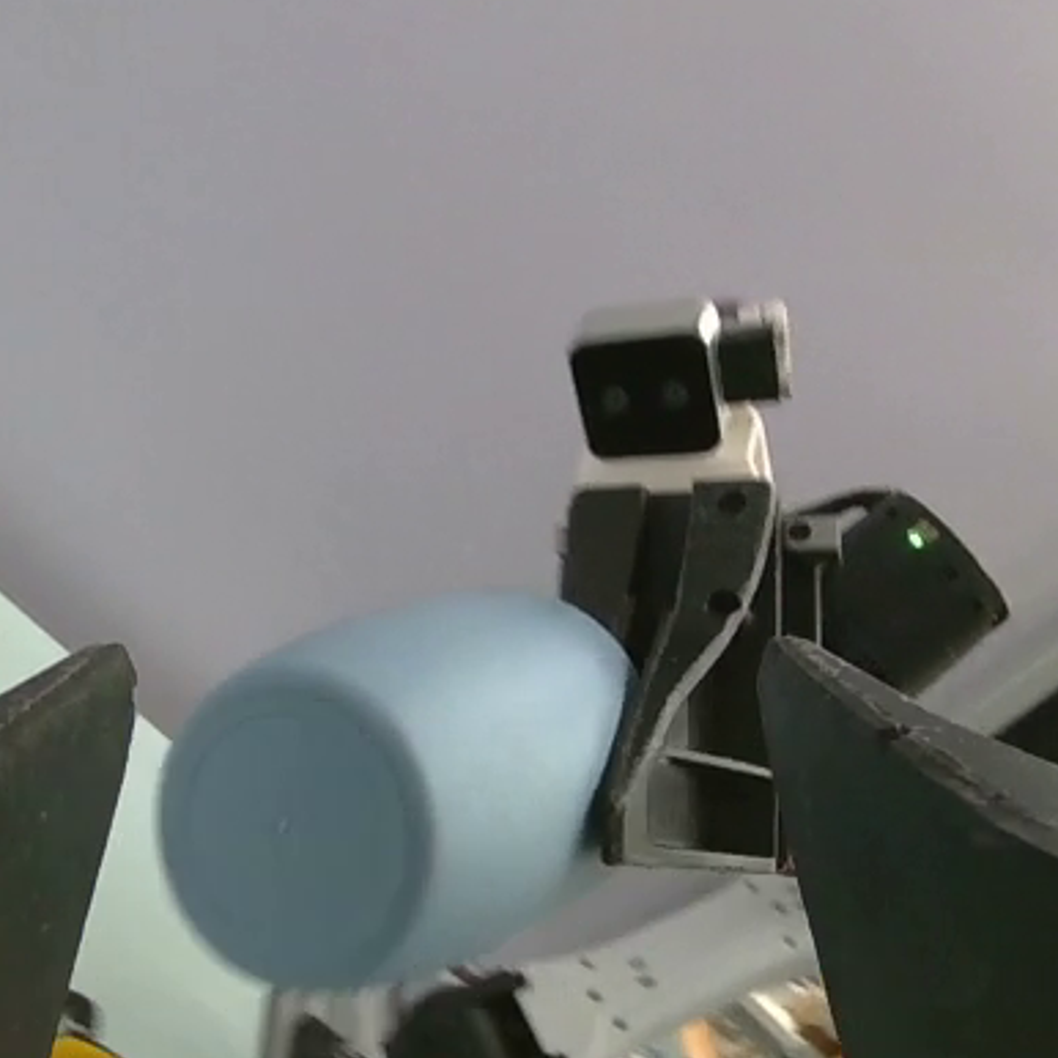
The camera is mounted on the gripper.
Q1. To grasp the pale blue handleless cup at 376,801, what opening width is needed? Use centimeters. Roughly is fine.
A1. ~6 cm

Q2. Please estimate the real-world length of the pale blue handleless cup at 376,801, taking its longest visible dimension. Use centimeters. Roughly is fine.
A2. ~9 cm

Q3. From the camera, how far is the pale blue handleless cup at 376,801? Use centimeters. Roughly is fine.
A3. ~17 cm

